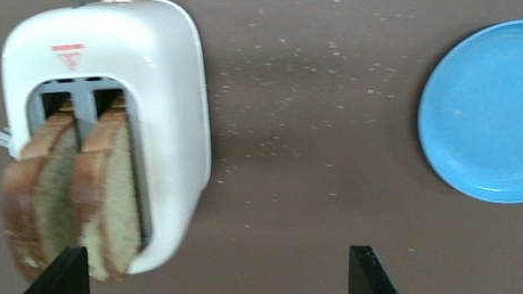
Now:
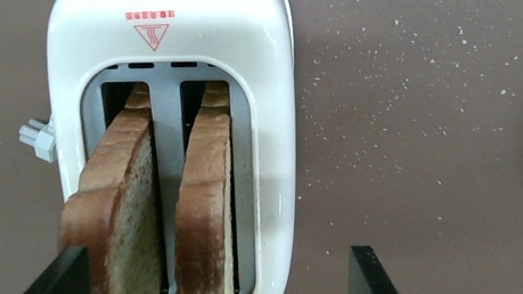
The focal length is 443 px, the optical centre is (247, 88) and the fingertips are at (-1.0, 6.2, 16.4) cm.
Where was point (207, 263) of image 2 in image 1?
[89, 196]
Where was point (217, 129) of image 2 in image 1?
[114, 120]
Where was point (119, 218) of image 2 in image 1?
[42, 176]
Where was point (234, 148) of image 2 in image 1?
[132, 135]
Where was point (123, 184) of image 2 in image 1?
[47, 156]
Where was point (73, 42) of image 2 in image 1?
[18, 67]
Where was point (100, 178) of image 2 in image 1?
[32, 152]
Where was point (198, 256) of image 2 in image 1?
[84, 193]
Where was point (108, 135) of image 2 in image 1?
[43, 127]
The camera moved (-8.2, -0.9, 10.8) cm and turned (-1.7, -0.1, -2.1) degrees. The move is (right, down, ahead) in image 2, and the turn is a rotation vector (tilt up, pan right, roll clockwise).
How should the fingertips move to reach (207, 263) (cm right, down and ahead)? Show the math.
In image 1: (89, 196)
Lens distortion: small
Corrected for the turn = (89, 196) rotated by (1.7, 0.1, 2.1) degrees = (87, 176)
Shift in x = 87 - 207 = -120 px
Pixels from centre = 87 - 247 = -160 px
Depth = (focal length × move right - pixels from centre × move ahead) / shift = (443 × (-8.2) - (-160) × 10.8) / (-120) = (-3632.6 - (-1728)) / (-120) = -1904.6 / (-120) = 15.9 cm
Right of the camera = (x - centre x) × depth / focal length = (207 - 247) × 15.9 / 443 = -1.4 cm
Down from the camera = (y - centre y) × depth / focal length = (263 - 88) × 15.9 / 443 = 6.3 cm
Offset = (right, down, depth) - fingertips = (-1.4, 6.3, 15.9) - (-1.0, 6.2, 16.4) = (-0.4, 0.1, -0.5) cm
Between the fingers? yes
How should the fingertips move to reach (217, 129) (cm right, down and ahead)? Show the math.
In image 1: (114, 120)
Lens distortion: small
Corrected for the turn = (114, 120) rotated by (1.7, 0.1, 2.1) degrees = (114, 102)
Shift in x = 114 - 217 = -103 px
Pixels from centre = 114 - 247 = -133 px
Depth = (focal length × move right - pixels from centre × move ahead) / shift = (443 × (-8.2) - (-133) × 10.8) / (-103) = (-3632.6 - (-1436.4)) / (-103) = -2196.2 / (-103) = 21.3 cm
Right of the camera = (x - centre x) × depth / focal length = (217 - 247) × 21.3 / 443 = -1.4 cm
Down from the camera = (y - centre y) × depth / focal length = (129 - 88) × 21.3 / 443 = 2.0 cm
Offset = (right, down, depth) - fingertips = (-1.4, 2.0, 21.3) - (-1.0, 6.2, 16.4) = (-0.4, -4.2, 4.9) cm
Between the fingers? no
